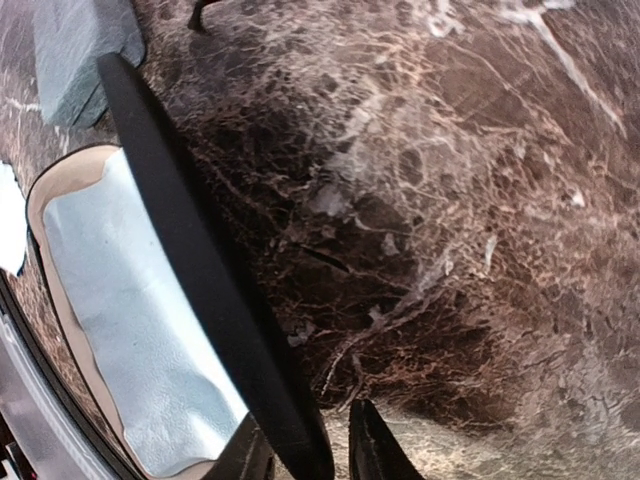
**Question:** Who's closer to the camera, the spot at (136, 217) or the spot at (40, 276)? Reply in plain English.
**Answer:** Looks like the spot at (136, 217).

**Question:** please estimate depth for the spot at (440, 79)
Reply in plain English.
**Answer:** Approximately 9.1 centimetres.

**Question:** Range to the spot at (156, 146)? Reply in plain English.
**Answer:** It's 7.9 centimetres away.

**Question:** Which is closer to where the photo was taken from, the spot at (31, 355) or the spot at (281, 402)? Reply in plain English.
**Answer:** The spot at (281, 402) is nearer.

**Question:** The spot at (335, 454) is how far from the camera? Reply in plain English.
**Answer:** About 11.9 centimetres.

